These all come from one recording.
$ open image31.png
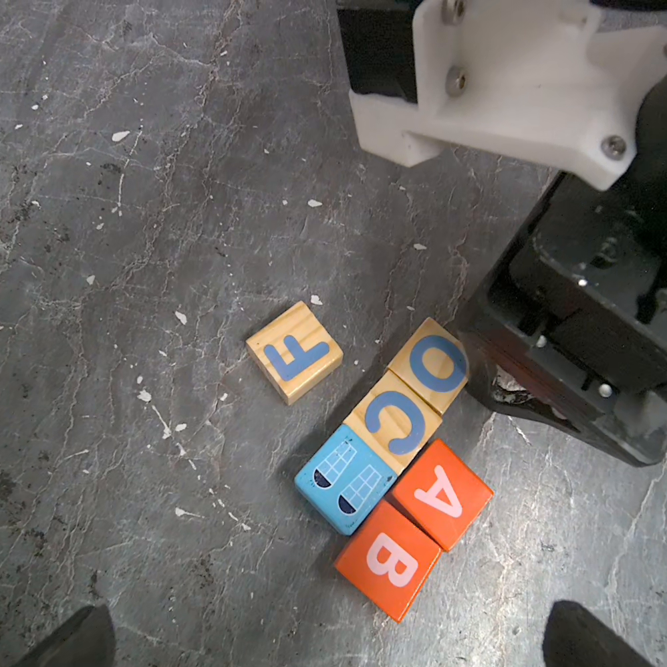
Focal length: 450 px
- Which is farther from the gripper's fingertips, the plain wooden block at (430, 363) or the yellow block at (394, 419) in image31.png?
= plain wooden block
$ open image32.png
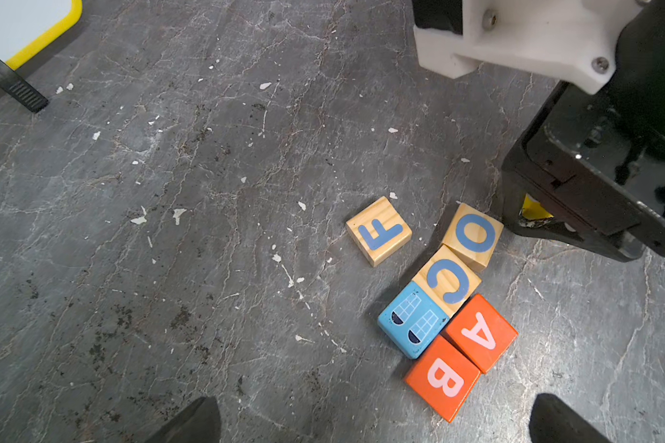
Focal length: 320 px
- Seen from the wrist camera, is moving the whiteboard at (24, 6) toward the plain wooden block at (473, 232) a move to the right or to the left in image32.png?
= right
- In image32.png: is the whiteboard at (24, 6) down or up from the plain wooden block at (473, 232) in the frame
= up
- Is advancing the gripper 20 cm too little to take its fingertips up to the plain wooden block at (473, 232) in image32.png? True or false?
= False
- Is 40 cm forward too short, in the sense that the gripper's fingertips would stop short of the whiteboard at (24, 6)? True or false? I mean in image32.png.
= False
